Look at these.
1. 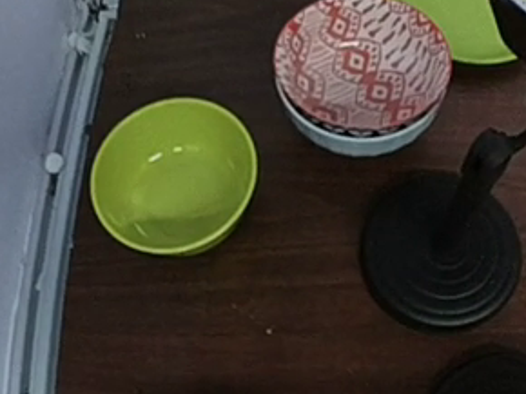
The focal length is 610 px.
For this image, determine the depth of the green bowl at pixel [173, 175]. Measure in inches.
17.4 in

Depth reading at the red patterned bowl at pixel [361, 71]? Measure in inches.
17.5 in

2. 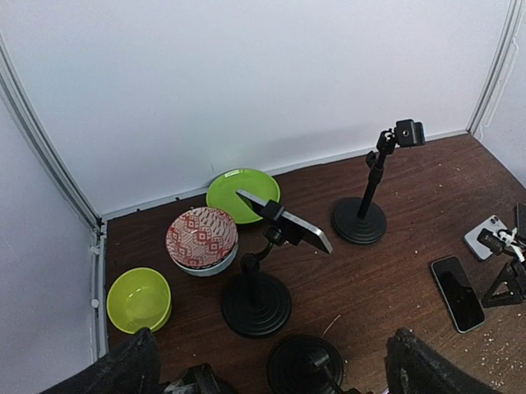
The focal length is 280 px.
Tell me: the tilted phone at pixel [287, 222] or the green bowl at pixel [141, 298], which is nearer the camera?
the tilted phone

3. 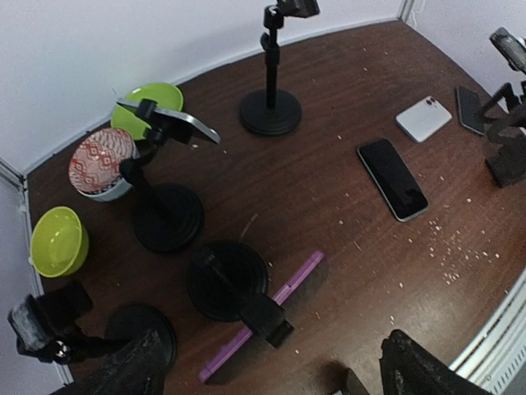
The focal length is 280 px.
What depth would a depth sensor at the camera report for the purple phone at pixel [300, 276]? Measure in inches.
8.2 in

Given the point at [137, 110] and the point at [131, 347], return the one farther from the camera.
the point at [137, 110]

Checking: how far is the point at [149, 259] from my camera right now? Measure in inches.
14.9 in

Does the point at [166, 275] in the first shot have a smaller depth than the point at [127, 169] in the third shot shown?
nope

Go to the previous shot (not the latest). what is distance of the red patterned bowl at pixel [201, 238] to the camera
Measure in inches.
18.9 in

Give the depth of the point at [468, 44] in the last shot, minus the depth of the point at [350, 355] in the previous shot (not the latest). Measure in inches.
8.2 in

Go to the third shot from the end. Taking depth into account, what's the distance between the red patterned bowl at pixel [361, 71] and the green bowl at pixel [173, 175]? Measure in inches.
6.2 in

